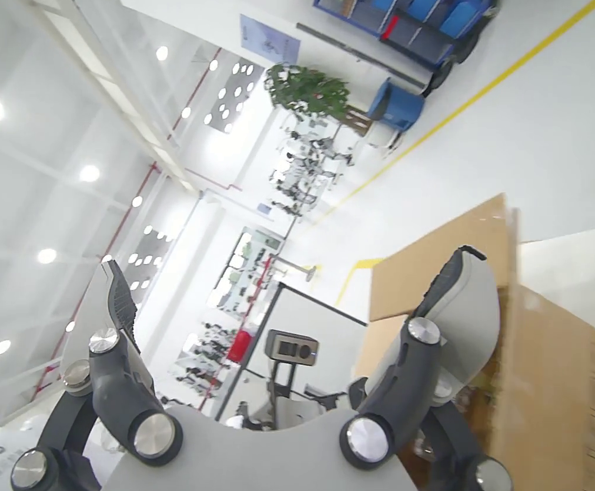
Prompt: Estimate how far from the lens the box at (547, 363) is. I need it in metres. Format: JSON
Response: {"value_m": 0.30}

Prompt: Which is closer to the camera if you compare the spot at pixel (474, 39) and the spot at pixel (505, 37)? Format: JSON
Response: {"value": "spot at pixel (505, 37)"}

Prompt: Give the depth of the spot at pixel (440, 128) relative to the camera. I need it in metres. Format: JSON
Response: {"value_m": 2.85}

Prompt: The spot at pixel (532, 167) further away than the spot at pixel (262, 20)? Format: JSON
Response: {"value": false}

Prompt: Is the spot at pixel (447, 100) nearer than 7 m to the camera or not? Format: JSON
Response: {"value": true}

